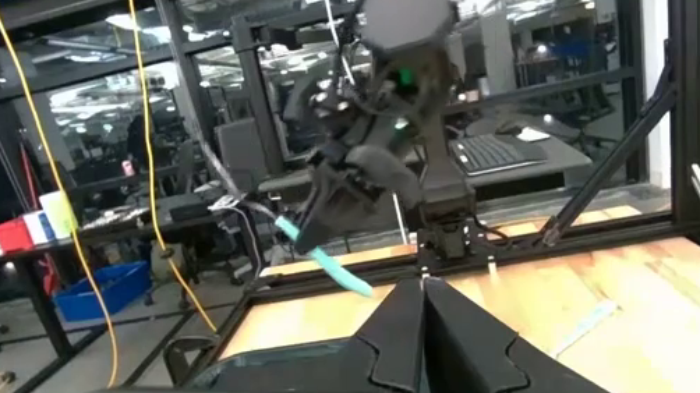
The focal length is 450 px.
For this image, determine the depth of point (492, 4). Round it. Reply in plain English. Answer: It's 3.5 m away.
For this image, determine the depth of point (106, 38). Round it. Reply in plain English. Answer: It's 3.6 m away.
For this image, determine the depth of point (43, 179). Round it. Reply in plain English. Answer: It's 3.6 m away.
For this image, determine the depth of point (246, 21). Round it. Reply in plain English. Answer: It's 1.1 m away.
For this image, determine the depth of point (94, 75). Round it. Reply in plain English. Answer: It's 3.6 m away.
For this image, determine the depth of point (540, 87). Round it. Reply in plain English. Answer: It's 3.5 m away.
